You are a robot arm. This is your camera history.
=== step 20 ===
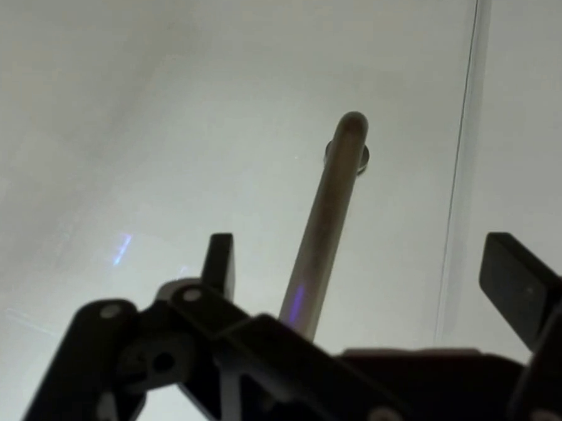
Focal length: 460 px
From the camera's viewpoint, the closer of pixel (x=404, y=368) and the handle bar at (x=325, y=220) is pixel (x=404, y=368).
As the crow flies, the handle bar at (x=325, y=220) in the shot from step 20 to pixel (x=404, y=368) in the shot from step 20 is 0.14 metres.
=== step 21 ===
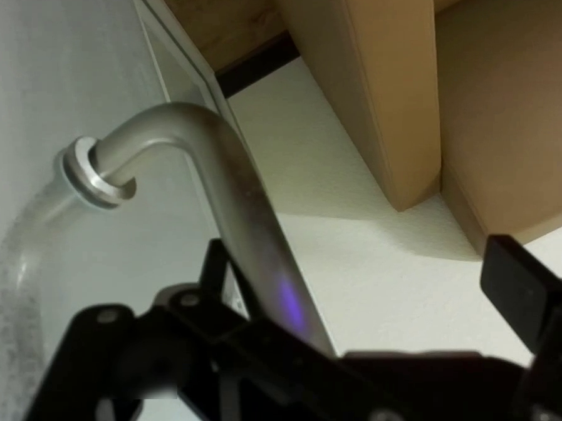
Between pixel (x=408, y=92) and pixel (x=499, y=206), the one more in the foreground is pixel (x=408, y=92).
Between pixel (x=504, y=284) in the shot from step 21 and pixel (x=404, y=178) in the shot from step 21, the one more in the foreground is pixel (x=504, y=284) in the shot from step 21.
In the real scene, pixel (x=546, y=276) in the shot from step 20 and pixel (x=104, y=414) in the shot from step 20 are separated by 0.12 metres, point to point.
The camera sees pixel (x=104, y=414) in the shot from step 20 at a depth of 0.08 metres.
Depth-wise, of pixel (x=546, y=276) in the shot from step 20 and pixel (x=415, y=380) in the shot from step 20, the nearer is pixel (x=415, y=380) in the shot from step 20.
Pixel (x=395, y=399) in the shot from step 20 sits 0.07 metres from the camera.
